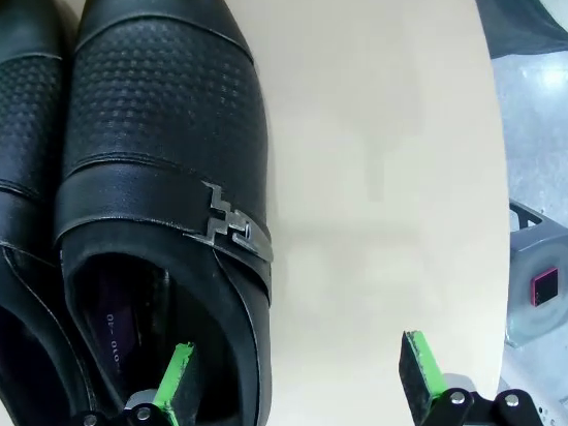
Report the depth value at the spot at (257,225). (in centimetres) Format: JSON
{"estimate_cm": 15.4}

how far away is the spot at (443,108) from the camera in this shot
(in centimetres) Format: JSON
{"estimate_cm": 17.6}

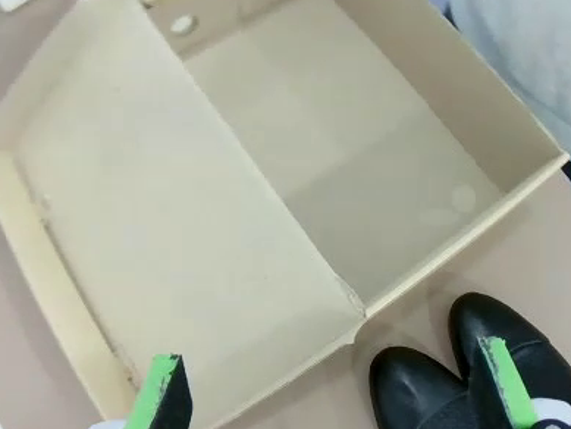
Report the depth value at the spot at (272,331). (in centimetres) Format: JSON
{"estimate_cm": 34.1}

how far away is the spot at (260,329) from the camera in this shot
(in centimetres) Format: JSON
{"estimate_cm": 34.6}

